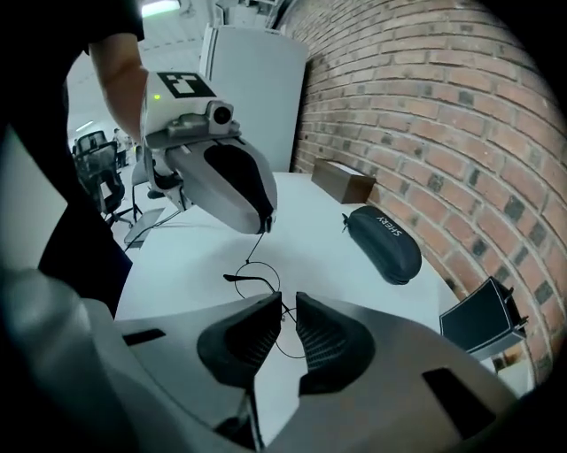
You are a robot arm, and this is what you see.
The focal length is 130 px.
Q1. distance from the spot at (238, 274) to the spot at (248, 143), in cm?
A1. 16.9

Q2. distance from the spot at (195, 138) to the spot at (344, 132), in cm?
A2. 58.5

Q3. distance from the spot at (382, 149) to the spot at (256, 283), in cm?
A3. 50.2

Q4. Let me know the depth of the spot at (382, 149). (Unit: cm)
A4. 33.7

Q5. How far is the spot at (344, 132) from where the picture was taken, in cm?
A5. 46.6

Q6. Could you estimate how far the spot at (400, 211) is from the camera, in cm?
A6. 32.3

Q7. how much deeper in the frame is the spot at (256, 283) than the spot at (248, 143)
(Unit: cm)
A7. 3.0

Q8. The spot at (195, 138) or the spot at (238, 274): which one is farther away from the camera?
A8. spot at (238, 274)

